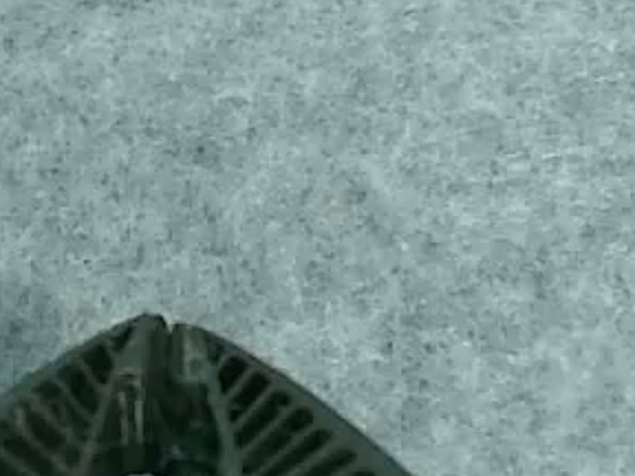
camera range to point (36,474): 3.8 inches
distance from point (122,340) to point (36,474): 1.1 inches
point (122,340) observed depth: 4.8 inches
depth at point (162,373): 4.6 inches
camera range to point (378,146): 6.9 inches
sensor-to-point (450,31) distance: 7.2 inches
